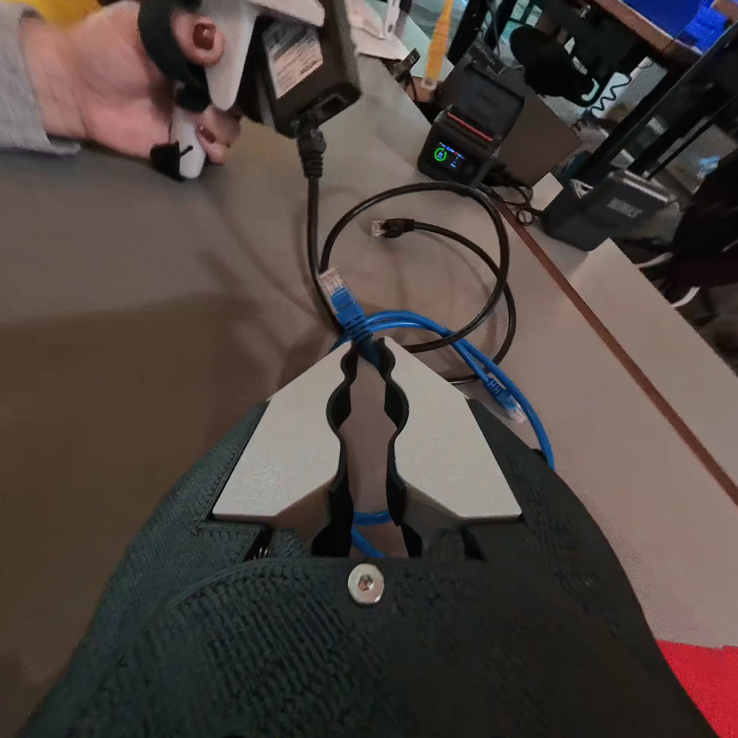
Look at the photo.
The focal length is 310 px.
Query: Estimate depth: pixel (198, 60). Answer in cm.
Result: 16.8
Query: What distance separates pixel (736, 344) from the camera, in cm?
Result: 175.2
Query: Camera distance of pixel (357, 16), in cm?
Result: 49.6
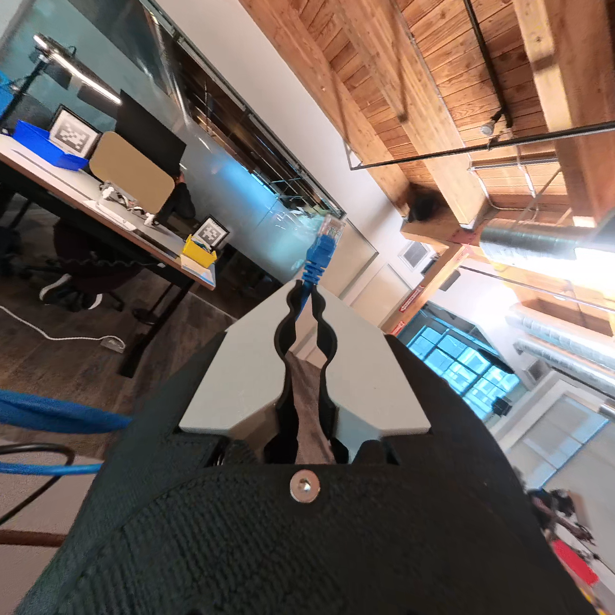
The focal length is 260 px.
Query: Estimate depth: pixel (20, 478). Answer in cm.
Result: 50.2
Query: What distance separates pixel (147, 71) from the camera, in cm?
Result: 282.0
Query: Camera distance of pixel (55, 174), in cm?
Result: 133.0
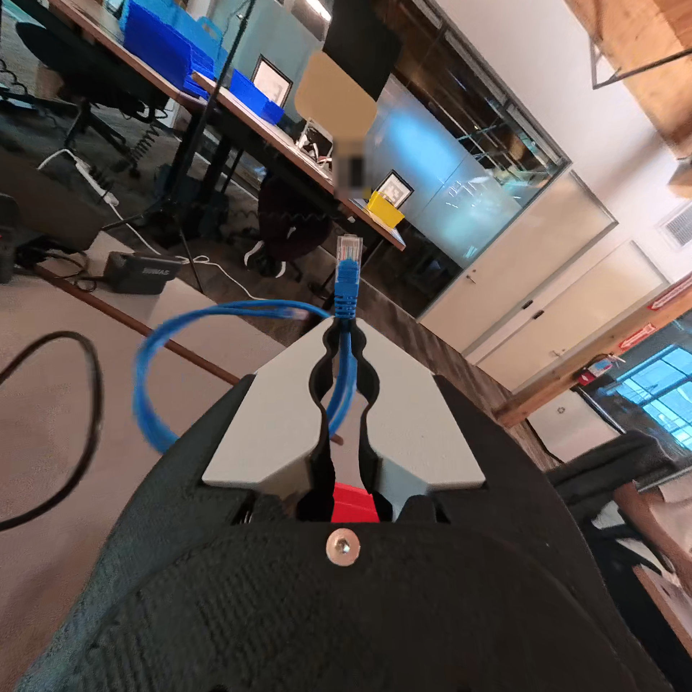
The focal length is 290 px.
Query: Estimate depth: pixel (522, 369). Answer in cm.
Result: 455.8
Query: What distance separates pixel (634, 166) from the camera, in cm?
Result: 312.0
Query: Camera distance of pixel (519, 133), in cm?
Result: 312.2
